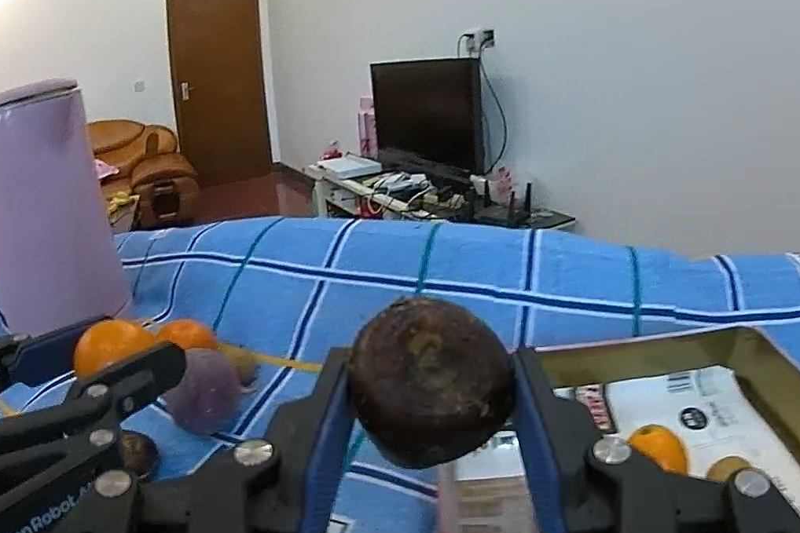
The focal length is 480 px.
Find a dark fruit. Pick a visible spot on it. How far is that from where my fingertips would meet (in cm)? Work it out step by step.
Where the fingertips would meet: pixel (432, 373), depth ~ 12.9 cm
Dark fruit: pixel (427, 370), depth ~ 10.6 cm
Forward = object depth - fingertip depth = 10.6 - 12.9 = -2.3 cm
Right of the fingertips ~ -0.1 cm
Down from the fingertips ~ -0.7 cm
Straight-line distance = sqrt(forward**2 + right**2 + down**2) = sqrt((-2.3)**2 + (-0.1)**2 + (-0.7)**2) = 2.4 cm
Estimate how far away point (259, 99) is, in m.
4.239
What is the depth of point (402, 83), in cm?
206.2
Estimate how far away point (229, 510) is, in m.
0.061
